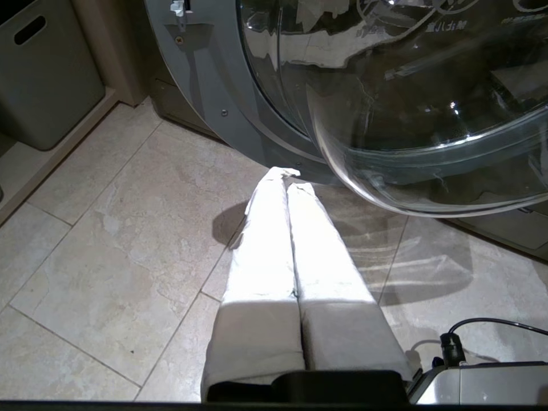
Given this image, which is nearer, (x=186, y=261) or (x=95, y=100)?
(x=186, y=261)

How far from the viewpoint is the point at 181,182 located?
934 millimetres

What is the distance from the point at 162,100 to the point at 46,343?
0.62 metres

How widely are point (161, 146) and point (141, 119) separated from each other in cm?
12.3

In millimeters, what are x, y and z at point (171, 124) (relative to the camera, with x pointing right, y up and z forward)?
(-288, 226, 1027)

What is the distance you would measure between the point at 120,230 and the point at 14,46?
1.432 feet

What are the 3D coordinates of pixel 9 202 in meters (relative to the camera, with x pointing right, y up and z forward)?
(-0.625, 0.008, 0.838)

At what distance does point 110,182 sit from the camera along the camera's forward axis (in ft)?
3.04

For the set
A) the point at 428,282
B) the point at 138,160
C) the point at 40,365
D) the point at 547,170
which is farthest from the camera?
the point at 138,160

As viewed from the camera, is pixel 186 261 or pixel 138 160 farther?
pixel 138 160

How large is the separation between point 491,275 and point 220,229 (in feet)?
2.00

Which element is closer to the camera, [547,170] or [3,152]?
[547,170]

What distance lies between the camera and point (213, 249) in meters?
0.84

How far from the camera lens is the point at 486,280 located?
828 mm

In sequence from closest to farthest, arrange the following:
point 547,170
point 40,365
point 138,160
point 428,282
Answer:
point 547,170
point 40,365
point 428,282
point 138,160

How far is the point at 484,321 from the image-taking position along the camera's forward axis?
0.78m

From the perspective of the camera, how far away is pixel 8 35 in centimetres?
69.9

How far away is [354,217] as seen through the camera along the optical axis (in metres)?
0.90

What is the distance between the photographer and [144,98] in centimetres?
105.2

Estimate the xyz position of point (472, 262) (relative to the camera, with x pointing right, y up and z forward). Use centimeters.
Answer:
(43.8, -12.7, 84.9)

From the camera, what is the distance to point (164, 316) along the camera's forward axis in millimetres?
764

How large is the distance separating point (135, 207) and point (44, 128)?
293 mm

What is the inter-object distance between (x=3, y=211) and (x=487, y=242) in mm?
1121
